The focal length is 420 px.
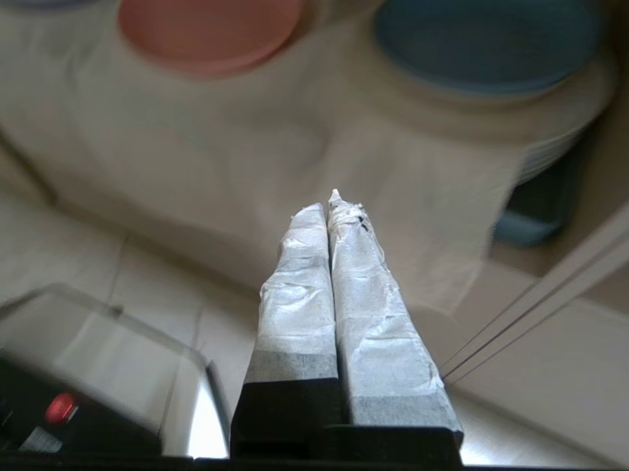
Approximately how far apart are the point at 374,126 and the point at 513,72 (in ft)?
0.422

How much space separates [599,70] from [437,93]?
5.52 inches

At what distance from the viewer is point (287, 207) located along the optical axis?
1.416ft

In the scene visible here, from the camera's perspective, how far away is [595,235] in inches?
12.30

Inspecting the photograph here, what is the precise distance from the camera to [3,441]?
46.5 cm

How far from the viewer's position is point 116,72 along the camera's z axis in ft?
1.432

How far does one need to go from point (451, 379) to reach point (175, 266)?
1.798 ft

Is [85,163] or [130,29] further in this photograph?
[85,163]

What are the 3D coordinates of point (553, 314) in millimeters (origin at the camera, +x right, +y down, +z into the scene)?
(228, 76, 415)

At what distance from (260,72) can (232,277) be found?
440 millimetres

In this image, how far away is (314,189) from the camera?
41.0 cm

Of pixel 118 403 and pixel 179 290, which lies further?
pixel 179 290

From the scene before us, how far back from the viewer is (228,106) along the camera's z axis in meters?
0.413

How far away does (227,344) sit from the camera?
2.495 ft

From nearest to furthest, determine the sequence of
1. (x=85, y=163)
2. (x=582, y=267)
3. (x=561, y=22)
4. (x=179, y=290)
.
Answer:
1. (x=582, y=267)
2. (x=561, y=22)
3. (x=85, y=163)
4. (x=179, y=290)

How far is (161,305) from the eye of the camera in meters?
0.795

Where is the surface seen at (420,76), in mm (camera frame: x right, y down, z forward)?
(91, -137, 370)

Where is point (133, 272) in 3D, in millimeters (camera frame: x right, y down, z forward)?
(-364, 75, 830)

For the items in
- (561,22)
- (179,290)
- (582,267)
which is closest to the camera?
(582,267)

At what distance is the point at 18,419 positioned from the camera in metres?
0.474

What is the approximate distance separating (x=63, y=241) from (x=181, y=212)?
0.489m

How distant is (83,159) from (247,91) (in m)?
0.288

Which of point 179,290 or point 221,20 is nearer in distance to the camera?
point 221,20
